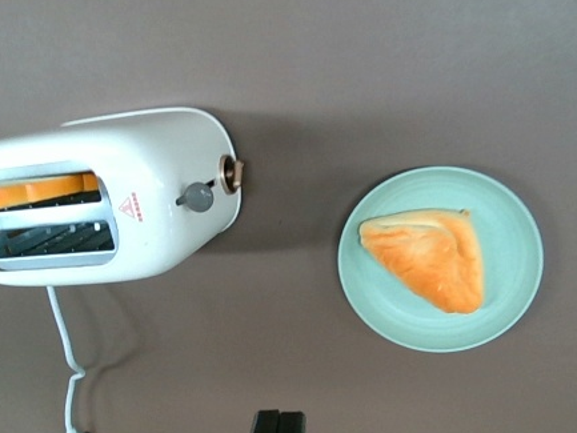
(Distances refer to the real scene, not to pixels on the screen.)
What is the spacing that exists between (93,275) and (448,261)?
1.051ft

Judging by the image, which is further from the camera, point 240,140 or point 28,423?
point 28,423

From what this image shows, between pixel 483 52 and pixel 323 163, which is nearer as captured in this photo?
pixel 483 52

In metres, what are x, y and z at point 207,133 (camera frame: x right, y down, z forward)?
(-0.076, -0.077, 0.493)

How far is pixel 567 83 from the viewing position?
1.481 ft

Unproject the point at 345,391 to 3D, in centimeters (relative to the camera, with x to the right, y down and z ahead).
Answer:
(6.8, 20.9, 59.7)

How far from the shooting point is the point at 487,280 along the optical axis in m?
0.509

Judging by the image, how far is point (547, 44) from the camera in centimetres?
44.8

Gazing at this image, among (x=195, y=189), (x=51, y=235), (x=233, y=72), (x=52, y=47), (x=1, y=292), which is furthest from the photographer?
(x=1, y=292)

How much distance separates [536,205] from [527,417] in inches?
9.70

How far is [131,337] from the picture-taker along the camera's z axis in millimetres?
655

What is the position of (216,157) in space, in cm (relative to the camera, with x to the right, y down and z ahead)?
(-6.7, -5.4, 49.3)

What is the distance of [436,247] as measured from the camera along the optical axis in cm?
48.0

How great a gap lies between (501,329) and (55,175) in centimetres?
44.3

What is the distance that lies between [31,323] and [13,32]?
14.16 inches

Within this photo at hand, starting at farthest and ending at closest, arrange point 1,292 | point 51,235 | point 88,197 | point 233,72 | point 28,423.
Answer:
1. point 28,423
2. point 1,292
3. point 233,72
4. point 51,235
5. point 88,197

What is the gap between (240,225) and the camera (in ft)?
1.878

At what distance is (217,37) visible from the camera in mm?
522

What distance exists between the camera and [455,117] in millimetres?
484

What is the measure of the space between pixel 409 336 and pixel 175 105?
0.349 meters

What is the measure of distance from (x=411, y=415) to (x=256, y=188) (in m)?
0.320

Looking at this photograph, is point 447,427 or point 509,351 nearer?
point 509,351

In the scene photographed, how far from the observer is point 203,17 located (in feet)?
1.706
